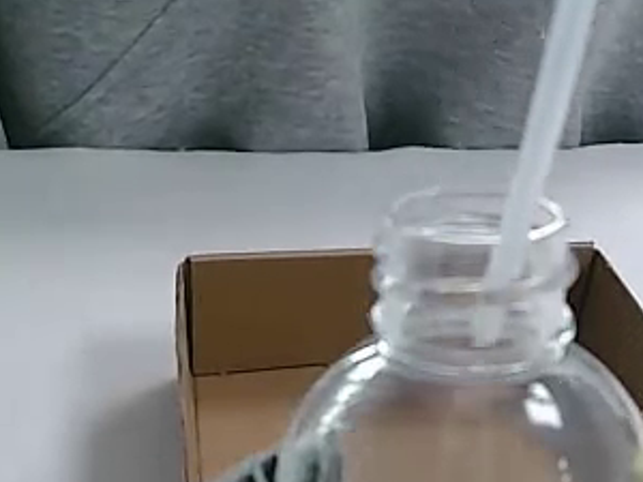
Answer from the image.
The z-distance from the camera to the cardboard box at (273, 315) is 36.8 cm.
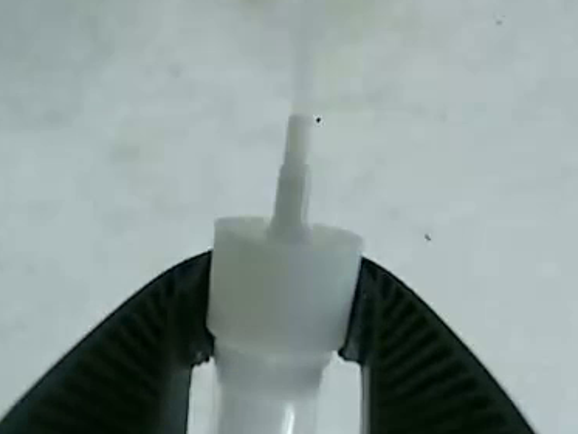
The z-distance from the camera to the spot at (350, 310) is 12.8 cm.
